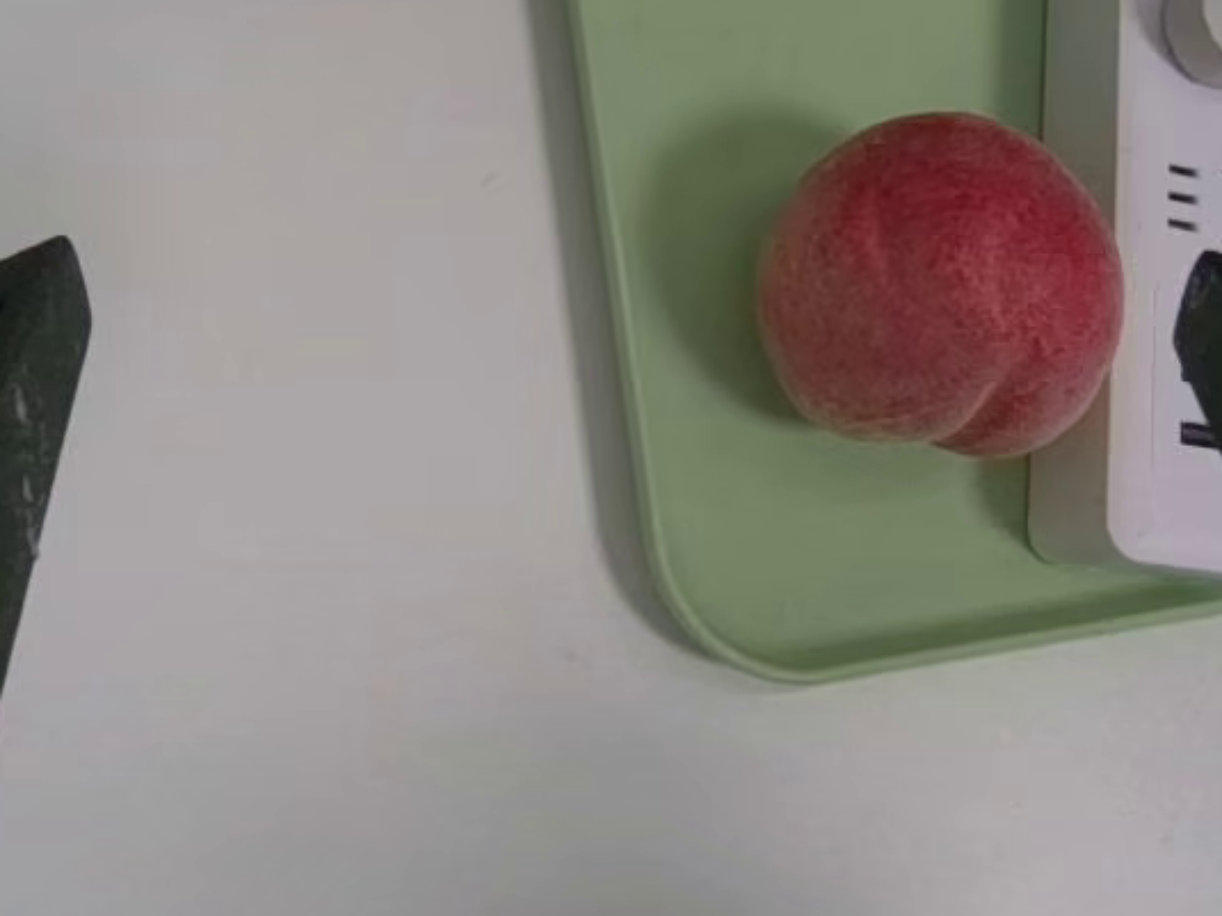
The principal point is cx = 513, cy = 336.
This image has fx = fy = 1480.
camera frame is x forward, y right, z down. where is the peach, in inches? (10.8, 3.1, -0.5)
